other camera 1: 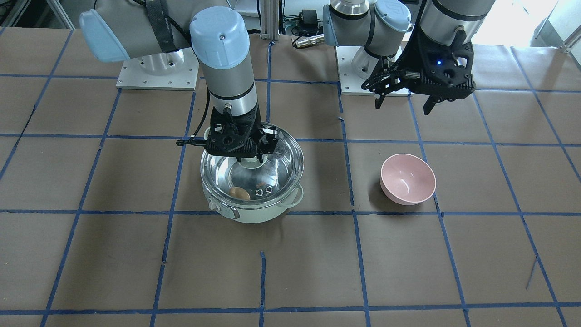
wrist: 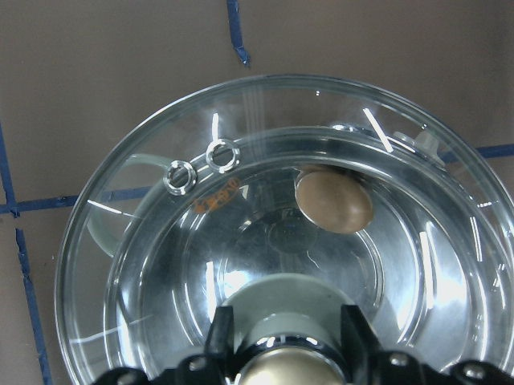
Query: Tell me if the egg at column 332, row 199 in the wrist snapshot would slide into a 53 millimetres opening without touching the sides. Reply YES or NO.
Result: YES.
